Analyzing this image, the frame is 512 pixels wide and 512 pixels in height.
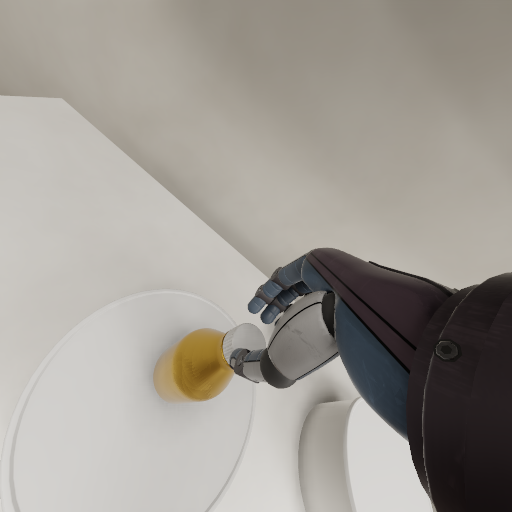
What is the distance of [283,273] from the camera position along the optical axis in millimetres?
138

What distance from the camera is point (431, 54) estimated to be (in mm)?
417

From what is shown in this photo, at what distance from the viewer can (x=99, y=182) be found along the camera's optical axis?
47.2 cm

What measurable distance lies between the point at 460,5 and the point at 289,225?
1.916 feet

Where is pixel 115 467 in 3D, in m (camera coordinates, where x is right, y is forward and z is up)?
(-0.135, 0.188, -0.203)

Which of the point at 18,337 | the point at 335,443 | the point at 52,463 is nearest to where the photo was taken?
the point at 52,463

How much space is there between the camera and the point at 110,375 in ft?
0.718

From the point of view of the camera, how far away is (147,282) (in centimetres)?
42.0

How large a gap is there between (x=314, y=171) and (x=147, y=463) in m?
0.700

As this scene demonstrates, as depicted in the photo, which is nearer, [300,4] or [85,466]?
[85,466]

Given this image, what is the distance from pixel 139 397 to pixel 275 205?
0.643 meters

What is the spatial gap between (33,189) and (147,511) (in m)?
0.533

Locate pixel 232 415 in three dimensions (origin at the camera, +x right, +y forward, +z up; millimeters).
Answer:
(-32, 271, -220)

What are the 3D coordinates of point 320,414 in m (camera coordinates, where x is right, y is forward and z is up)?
(0.150, 0.457, -0.369)

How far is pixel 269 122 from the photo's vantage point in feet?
1.912

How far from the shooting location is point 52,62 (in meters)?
0.693

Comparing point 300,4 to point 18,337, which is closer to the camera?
point 18,337

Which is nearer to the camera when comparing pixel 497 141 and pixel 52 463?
pixel 52 463

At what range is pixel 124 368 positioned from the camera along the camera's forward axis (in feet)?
0.751

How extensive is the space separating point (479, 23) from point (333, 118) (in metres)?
0.279

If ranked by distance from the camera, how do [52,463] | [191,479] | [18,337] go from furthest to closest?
[18,337], [191,479], [52,463]

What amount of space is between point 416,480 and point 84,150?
107.1cm

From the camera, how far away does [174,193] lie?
843 mm
